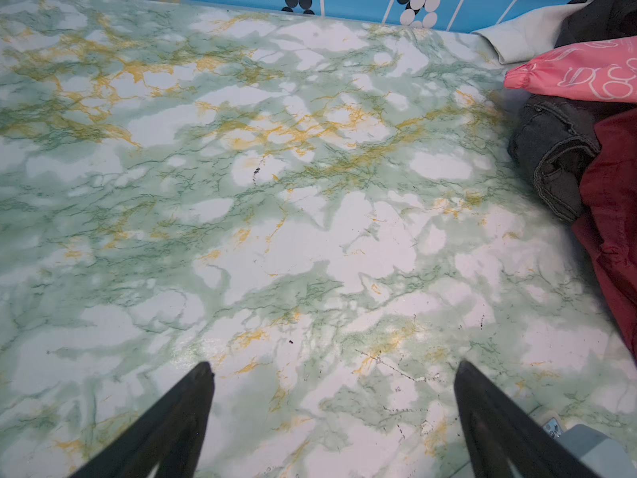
**In terms of distance to the camera, which is greater: pixel (x=159, y=92) or pixel (x=449, y=406)?**
pixel (x=159, y=92)

**Where along the depth axis is pixel (x=269, y=63), counting from the camera in mm? Just the number.**
349

**What's the spatial distance between pixel (x=373, y=256) and pixel (x=78, y=179) in mm? Just the number.**
310

**If I'm looking through this camera, how far away is pixel (x=629, y=257) in mm? Just the number.**
275

